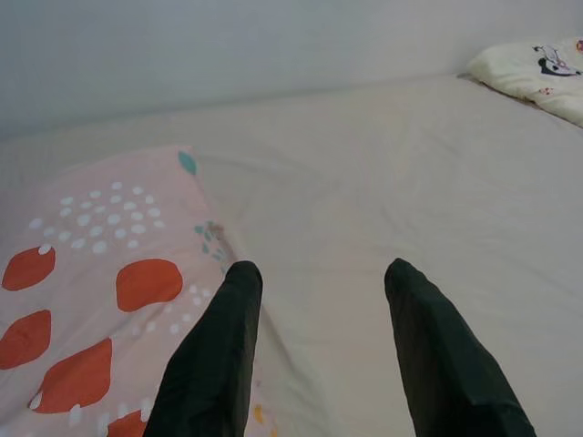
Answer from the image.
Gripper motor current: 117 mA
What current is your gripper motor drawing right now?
117 mA
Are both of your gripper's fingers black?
Yes, both of the gripper fingers in view are black.
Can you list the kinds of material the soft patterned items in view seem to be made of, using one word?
Fabric
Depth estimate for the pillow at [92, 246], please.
354 millimeters.
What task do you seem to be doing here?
I seem to be handling or arranging the patterned fabric items on a pale, flat surface.
